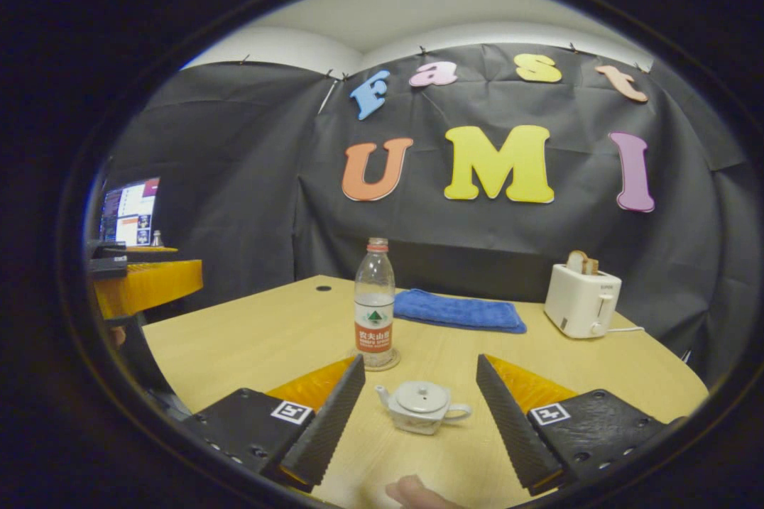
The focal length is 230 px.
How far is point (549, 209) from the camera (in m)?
0.61
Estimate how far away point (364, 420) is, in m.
0.22
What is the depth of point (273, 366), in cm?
29.5
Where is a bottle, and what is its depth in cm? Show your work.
Position in the image: (373, 293)
Edges: (355, 304), (392, 303)
Size in pixels = √((392 - 355)² + (304 - 303)²) = 37 px
Actual size ≈ 5.1 cm
Depth = focal length · actual size / size in pixels = 230 · 5.1 / 37 = 31.7 cm
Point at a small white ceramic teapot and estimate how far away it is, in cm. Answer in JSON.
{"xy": [417, 404], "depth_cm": 18.7}
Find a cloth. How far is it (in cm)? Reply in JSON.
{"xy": [474, 314], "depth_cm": 55.0}
